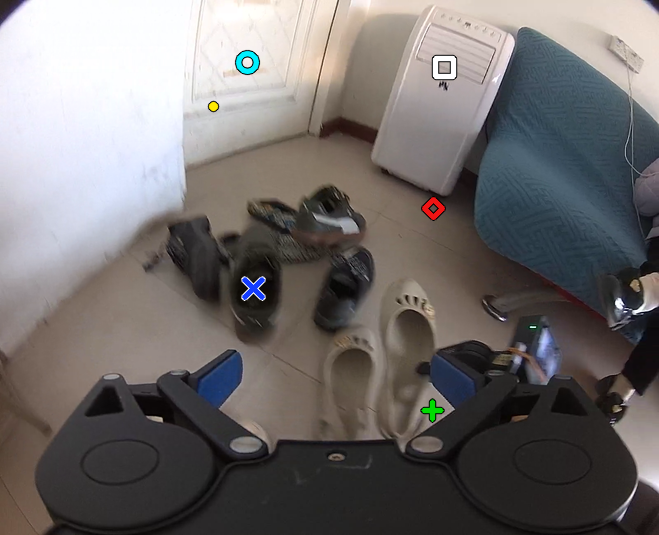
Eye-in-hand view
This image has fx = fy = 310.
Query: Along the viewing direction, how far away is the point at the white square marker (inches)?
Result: 30.6 inches
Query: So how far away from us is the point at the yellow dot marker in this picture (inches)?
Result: 32.7 inches
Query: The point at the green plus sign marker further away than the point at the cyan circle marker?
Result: no
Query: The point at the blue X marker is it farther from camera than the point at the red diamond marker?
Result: no
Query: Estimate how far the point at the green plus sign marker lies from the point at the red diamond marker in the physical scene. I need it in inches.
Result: 30.7 inches
